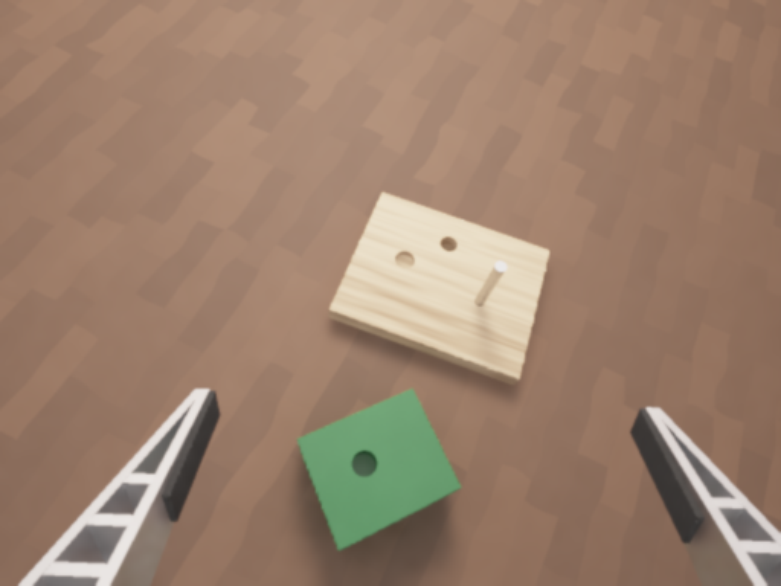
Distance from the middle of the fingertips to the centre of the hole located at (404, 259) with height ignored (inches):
5
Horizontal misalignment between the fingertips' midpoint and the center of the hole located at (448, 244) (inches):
6
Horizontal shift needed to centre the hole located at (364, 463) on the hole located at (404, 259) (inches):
5
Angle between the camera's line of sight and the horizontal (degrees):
63
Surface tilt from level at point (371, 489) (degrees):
0
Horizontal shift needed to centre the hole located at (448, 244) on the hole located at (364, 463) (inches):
6
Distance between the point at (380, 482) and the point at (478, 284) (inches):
5
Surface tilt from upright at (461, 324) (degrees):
90
